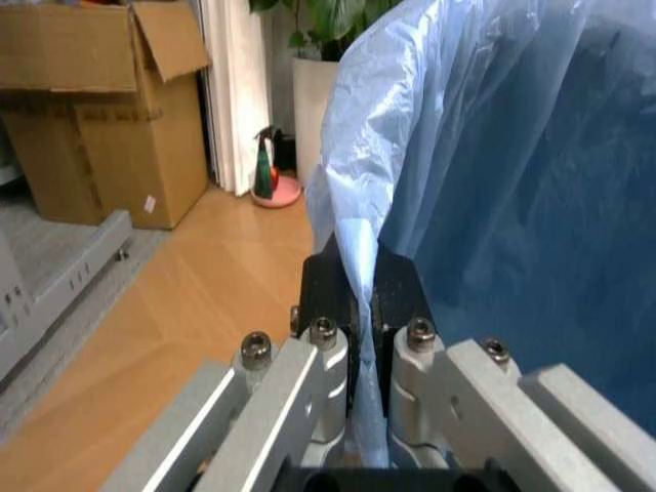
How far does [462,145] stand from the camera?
0.179 meters

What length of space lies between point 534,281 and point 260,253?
968 mm

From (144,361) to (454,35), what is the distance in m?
0.848

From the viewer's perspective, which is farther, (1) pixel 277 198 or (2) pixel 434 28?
(1) pixel 277 198

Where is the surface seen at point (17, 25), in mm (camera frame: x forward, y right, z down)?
(965, -891, -487)

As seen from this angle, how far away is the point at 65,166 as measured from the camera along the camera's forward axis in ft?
3.782

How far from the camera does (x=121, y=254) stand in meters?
1.097

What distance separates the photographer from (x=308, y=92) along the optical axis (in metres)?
1.322

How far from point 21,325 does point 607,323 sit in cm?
100.1

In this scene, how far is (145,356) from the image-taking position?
0.795m

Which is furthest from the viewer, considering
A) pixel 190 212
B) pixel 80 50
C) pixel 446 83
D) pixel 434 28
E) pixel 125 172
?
pixel 190 212

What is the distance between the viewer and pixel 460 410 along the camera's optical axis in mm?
74

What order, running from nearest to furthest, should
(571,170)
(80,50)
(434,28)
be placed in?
1. (434,28)
2. (571,170)
3. (80,50)

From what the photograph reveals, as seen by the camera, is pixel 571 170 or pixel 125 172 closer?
pixel 571 170

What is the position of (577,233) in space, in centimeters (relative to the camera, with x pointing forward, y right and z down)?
(19.2, 14.7, -0.7)

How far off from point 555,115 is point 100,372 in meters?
0.902

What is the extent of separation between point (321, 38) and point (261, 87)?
38.8 cm

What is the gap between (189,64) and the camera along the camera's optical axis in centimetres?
117.0

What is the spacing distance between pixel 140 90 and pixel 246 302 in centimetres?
61.7

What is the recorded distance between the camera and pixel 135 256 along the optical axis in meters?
1.099

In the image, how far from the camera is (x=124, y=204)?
119.5 cm

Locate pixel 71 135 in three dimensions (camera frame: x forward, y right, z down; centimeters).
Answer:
(110.9, -85.2, -28.4)

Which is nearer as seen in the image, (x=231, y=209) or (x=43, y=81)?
(x=43, y=81)
